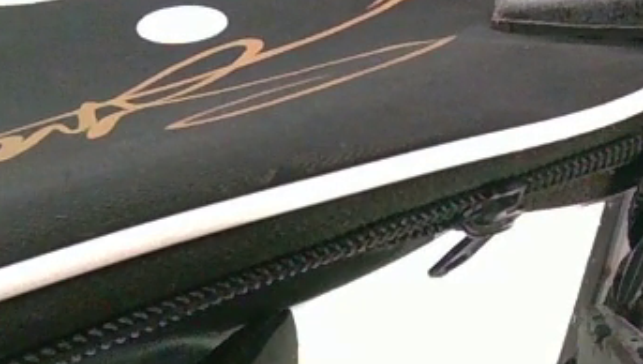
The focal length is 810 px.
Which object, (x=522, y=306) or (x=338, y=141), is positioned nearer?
(x=338, y=141)

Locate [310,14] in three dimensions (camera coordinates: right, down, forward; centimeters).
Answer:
(-0.2, -3.6, 17.9)

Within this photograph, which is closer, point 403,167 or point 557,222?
point 403,167

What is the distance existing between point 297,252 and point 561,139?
0.136 feet

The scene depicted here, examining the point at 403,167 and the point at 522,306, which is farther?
the point at 522,306

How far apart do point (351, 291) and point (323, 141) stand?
0.700 ft

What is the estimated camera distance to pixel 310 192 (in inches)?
4.02

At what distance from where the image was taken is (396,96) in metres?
0.120

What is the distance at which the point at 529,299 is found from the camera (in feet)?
1.176

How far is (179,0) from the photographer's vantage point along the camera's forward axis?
0.189m

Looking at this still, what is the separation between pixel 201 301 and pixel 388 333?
0.755 ft

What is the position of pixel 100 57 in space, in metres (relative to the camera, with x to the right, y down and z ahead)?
(-0.042, -0.024, 0.167)

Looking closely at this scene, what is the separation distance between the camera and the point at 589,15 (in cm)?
15.0

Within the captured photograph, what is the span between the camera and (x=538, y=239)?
36.7cm

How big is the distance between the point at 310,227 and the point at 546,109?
0.124 feet

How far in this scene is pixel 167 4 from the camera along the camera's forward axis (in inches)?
7.41

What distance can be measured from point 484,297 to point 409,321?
0.134 feet

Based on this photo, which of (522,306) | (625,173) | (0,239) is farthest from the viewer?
(522,306)

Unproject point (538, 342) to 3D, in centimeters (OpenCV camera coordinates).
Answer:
(10.0, 7.3, 35.7)

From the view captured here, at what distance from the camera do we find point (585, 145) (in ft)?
0.385

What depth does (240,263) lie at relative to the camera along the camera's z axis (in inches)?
4.03

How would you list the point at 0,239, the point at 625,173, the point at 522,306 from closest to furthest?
the point at 0,239 < the point at 625,173 < the point at 522,306
